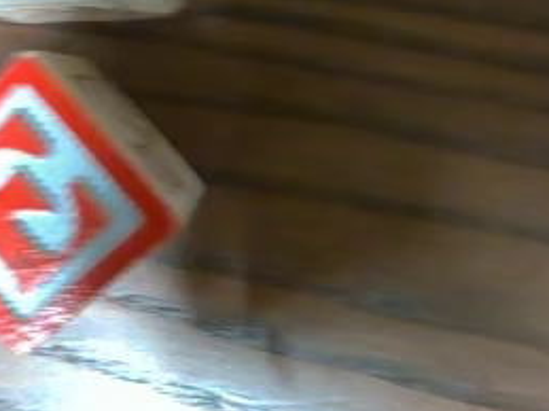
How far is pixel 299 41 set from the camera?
0.112m

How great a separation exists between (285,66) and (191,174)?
2.3 cm

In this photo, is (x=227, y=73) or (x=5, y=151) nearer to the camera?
(x=5, y=151)

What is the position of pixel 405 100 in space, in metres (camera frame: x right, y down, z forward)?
(0.020, -0.016, 0.114)

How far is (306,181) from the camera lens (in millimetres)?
116

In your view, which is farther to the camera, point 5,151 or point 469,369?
point 469,369

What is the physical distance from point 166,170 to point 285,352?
42 mm

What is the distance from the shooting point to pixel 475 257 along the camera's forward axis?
11.7 cm

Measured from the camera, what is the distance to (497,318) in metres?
0.119

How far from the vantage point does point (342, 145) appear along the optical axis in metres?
0.115

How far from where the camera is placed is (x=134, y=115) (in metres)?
0.106

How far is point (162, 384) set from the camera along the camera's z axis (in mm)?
121

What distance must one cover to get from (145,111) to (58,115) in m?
0.031

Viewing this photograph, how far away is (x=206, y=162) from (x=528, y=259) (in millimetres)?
55

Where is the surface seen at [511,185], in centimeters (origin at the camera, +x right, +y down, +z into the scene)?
(3.7, -0.3, 11.6)

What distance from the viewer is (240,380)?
121mm

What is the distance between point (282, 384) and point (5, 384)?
0.051 metres

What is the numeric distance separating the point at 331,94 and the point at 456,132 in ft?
0.068

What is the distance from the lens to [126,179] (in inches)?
3.36

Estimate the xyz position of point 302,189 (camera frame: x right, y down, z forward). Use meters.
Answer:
(0.004, -0.002, 0.116)

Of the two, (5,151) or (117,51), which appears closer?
(5,151)
